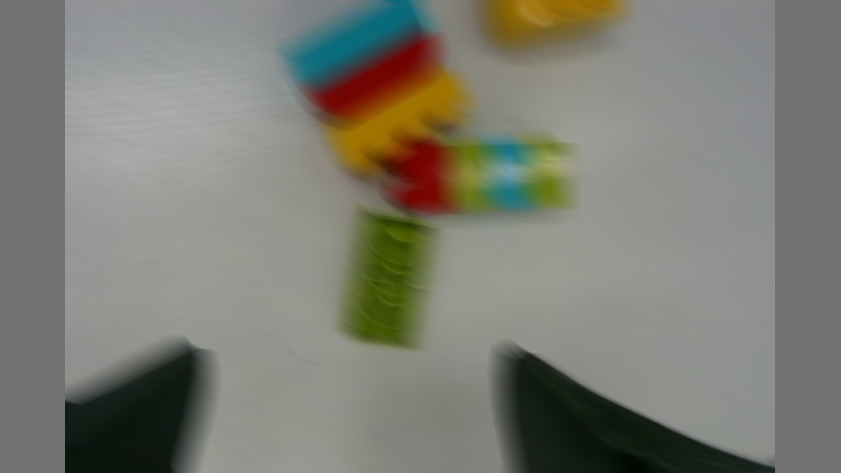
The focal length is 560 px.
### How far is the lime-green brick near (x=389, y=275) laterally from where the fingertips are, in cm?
1.5 cm to the right

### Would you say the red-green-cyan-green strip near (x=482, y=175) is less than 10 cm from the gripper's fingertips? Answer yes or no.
no

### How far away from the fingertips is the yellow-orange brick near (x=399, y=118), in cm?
approximately 14.3 cm

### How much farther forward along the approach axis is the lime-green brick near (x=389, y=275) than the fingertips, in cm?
approximately 10.4 cm

